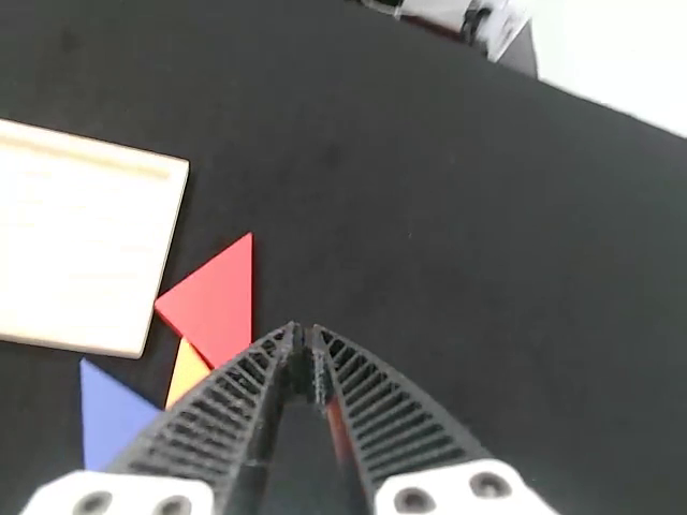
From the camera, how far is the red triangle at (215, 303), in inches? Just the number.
9.9
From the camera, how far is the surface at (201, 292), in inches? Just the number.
9.9
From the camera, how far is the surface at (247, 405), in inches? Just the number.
3.7
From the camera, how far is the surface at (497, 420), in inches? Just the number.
10.6
